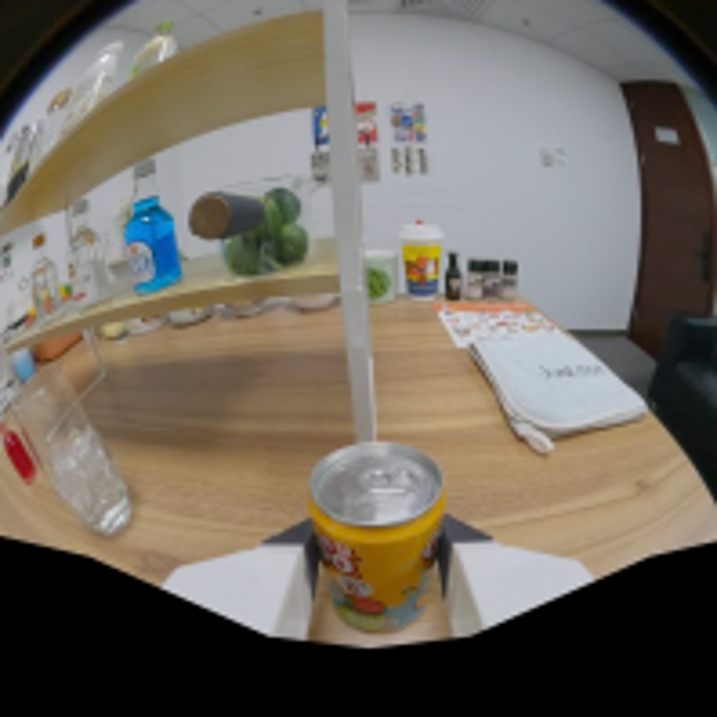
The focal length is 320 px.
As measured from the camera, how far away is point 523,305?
570 millimetres

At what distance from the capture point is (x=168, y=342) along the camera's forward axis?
539mm

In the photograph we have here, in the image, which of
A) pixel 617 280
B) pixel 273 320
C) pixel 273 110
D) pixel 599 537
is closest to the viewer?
pixel 599 537

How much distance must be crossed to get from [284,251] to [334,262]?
34mm

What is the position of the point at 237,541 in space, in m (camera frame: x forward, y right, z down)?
(0.184, -0.087, 0.128)

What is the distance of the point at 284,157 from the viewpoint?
1626mm

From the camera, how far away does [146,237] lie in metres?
0.161

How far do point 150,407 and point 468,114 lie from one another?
2184 millimetres

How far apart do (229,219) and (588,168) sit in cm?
261.5

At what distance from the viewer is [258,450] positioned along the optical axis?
0.270 metres

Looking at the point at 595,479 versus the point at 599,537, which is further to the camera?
the point at 595,479

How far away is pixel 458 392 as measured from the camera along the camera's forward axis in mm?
330

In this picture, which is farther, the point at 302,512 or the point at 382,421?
the point at 382,421

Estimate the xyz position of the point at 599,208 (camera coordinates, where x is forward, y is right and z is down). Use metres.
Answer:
(1.644, 1.804, -1.159)

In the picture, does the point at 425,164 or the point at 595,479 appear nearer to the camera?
the point at 595,479

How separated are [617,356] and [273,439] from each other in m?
2.582

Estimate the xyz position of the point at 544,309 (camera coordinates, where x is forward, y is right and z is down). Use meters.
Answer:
(2.050, 1.385, -0.372)

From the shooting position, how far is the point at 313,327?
52.8cm

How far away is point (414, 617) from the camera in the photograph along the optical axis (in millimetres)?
122

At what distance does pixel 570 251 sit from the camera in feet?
6.012

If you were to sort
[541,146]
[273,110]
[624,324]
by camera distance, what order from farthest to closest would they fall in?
[624,324] > [541,146] > [273,110]

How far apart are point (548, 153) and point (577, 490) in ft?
7.574

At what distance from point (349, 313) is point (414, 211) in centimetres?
187.5
